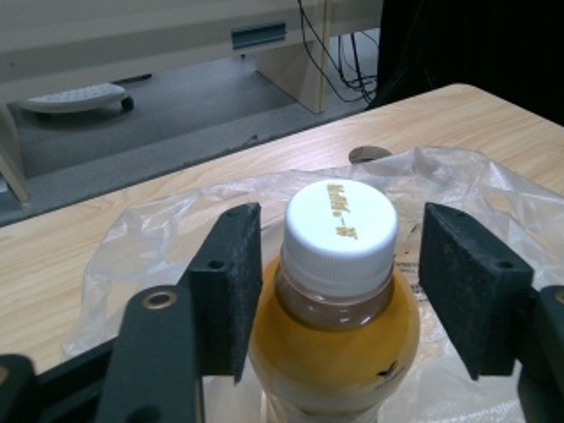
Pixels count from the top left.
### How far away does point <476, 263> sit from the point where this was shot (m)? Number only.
0.07

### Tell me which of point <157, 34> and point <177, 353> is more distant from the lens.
point <157, 34>

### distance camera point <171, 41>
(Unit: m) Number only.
1.25

